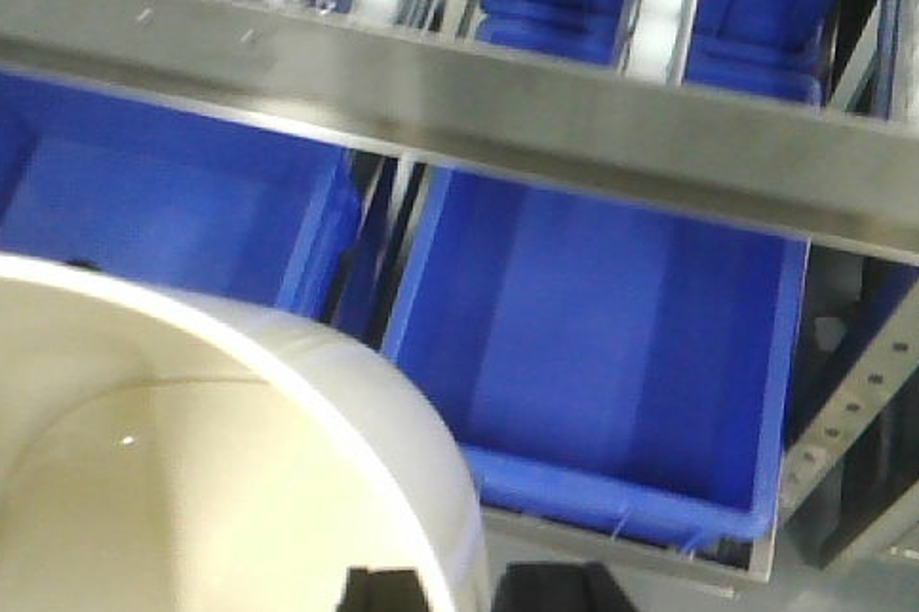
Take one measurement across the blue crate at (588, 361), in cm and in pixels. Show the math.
Physical span: about 37.8 cm
Endpoints: (391, 319), (782, 403)
Span in the image = sqrt((782 - 391)^2 + (403 - 319)^2) = 400 px
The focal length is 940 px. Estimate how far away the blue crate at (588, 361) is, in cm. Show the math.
Distance from the camera = focal length * physical span / span in the image = 940 * 37.8 / 400 = 88.8 cm
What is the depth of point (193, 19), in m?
0.480
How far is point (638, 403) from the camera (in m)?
0.873
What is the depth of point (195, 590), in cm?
17.0
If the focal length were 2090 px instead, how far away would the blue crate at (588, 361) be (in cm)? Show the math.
Distance from the camera = focal length * physical span / span in the image = 2090 * 37.8 / 400 = 197.5 cm
